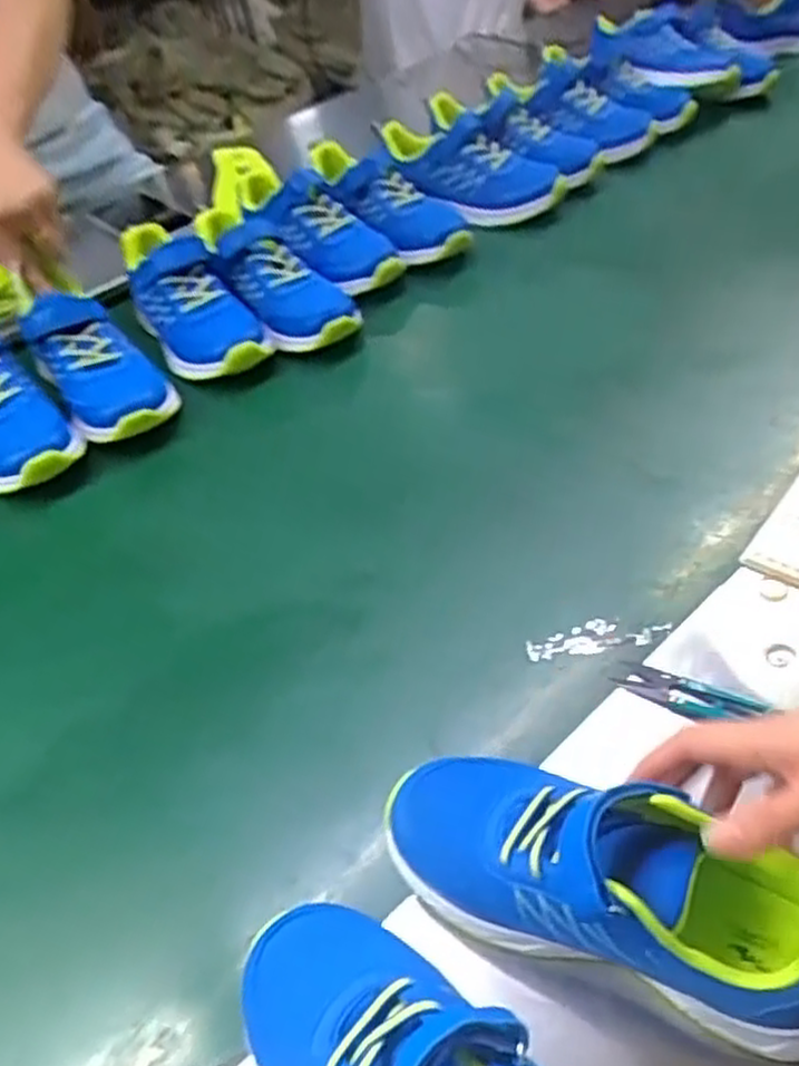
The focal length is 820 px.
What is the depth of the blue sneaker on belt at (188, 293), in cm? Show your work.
Edge pixels: (140, 225), (233, 376)
Real size ≈ 18.4 cm
Size in the image = sqrt((233 - 140)^2 + (376 - 225)^2) = 177 px
Depth = focal length * real size / size in the image = 820 * 18.4 / 177 = 85.2 cm
